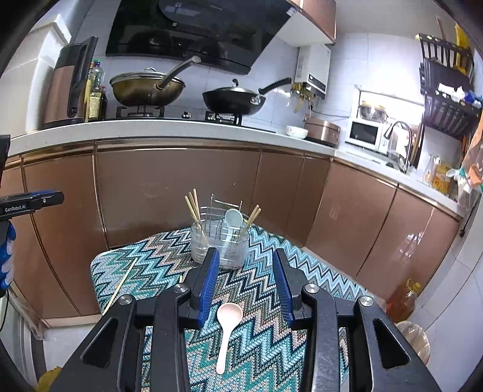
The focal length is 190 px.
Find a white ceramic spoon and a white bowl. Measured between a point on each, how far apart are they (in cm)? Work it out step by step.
White ceramic spoon: pixel (230, 313), depth ≈ 31.8 cm
White bowl: pixel (297, 132), depth ≈ 131.2 cm
Difference in the image plane ≈ 87.6 cm
Depth difference = 131.2 − 31.8 = 99.4 cm
Distance = √(difference in the image plane² + depth difference²) = √(87.6² + 99.4²) = 132.5 cm
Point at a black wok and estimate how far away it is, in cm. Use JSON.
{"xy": [234, 99], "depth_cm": 73.3}
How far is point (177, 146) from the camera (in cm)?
48.6
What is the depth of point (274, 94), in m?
1.273
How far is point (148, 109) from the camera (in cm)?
61.5
